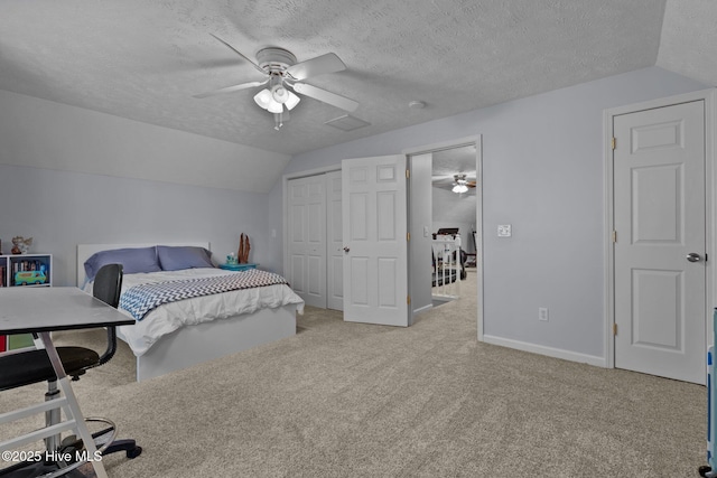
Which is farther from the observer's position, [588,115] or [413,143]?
[413,143]

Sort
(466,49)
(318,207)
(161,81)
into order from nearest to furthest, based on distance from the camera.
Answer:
(466,49), (161,81), (318,207)

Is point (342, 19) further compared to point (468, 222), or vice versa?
point (468, 222)

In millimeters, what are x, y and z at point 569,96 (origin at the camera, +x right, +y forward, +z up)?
(1830, 2926, 1233)

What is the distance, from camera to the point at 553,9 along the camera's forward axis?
6.36 feet

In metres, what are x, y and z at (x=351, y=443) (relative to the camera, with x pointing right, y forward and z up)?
(-0.04, 1.77, -1.07)

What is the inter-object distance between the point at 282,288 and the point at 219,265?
2.21 metres

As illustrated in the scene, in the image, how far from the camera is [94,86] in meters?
2.92

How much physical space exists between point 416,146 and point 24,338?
14.3 feet

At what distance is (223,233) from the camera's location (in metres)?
5.34

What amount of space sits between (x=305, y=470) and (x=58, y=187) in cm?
423

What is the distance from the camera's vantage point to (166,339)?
2.67 metres

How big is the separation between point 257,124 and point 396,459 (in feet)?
11.9

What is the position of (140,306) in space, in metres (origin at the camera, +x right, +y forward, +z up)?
(-1.69, 2.62, -0.52)

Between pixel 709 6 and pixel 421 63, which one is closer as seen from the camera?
pixel 709 6

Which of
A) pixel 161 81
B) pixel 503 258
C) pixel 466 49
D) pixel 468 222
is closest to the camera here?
pixel 466 49

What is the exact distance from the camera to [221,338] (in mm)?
3025

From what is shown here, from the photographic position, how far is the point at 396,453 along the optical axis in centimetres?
168

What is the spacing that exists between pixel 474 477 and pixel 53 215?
4.74 m

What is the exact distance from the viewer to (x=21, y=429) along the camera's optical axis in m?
1.89

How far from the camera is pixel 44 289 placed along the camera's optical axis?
6.53ft

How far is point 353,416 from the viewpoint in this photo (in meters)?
2.02

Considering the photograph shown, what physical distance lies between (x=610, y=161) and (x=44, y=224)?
559 cm
